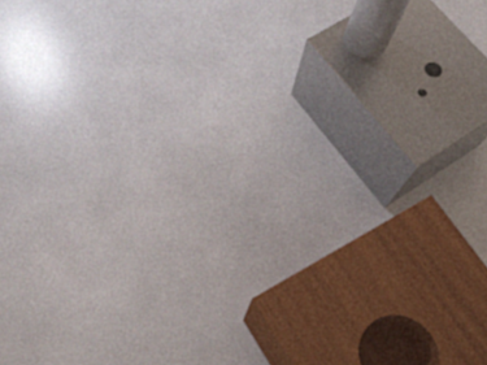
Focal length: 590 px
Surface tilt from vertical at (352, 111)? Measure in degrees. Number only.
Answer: 0
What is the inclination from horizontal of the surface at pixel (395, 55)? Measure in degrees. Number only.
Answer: 0
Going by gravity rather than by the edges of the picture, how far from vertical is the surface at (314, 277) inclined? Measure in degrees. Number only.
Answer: 90
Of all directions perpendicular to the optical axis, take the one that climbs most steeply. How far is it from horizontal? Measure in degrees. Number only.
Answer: 25
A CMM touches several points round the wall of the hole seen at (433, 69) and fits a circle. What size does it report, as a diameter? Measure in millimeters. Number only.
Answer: 10
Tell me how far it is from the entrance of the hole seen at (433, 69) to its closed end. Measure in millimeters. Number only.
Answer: 8
